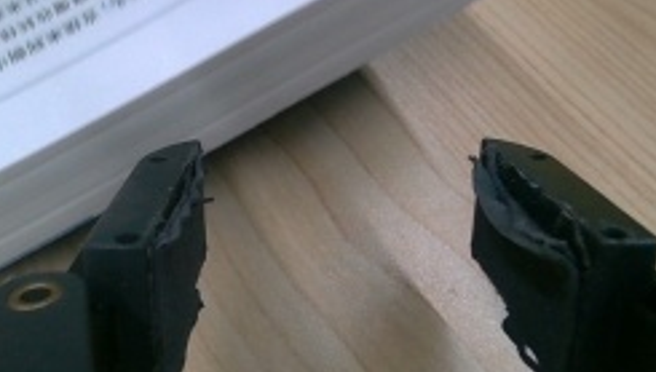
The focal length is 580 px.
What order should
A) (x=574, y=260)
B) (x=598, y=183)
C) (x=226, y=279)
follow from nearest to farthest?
(x=574, y=260) < (x=226, y=279) < (x=598, y=183)

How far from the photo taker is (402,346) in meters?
0.118

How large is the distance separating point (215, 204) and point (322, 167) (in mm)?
26

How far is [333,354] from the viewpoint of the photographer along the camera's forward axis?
0.378 ft

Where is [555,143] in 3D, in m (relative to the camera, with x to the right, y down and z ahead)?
(0.055, -0.011, 0.144)

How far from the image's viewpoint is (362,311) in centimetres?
12.0

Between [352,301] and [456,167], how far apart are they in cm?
4.1

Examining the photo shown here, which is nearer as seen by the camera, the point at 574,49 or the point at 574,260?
the point at 574,260

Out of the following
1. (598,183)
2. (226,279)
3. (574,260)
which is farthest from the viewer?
(598,183)

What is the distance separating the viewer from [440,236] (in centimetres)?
12.9

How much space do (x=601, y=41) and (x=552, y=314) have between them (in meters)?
0.111

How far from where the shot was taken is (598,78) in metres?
0.155

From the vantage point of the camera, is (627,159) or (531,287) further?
(627,159)

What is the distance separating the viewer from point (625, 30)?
0.165m

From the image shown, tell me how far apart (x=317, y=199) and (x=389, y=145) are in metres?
0.023

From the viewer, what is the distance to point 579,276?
73mm

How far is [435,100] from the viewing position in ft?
0.481

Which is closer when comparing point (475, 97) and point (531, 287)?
point (531, 287)

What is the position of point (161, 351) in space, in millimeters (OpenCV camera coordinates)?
(-18, 18, 64)

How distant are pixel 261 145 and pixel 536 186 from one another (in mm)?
69

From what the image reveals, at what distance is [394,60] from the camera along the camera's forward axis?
0.496 feet

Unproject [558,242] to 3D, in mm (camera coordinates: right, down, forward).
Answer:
(30, 7, 78)
